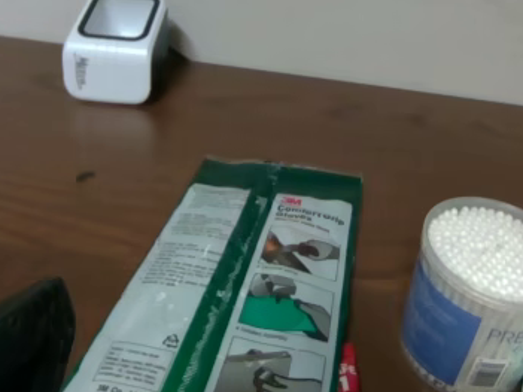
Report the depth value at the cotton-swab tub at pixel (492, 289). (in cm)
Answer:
approximately 23.1 cm
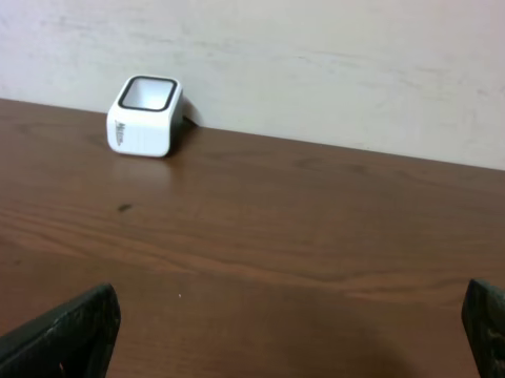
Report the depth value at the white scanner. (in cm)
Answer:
approximately 46.9 cm
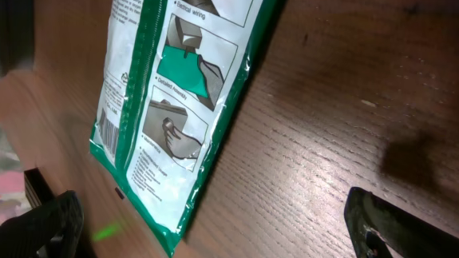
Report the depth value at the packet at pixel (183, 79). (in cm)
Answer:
approximately 15.6 cm
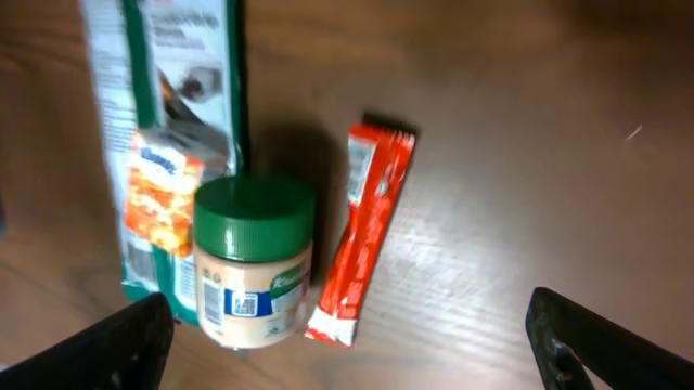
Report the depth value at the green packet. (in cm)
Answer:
approximately 22.4 cm
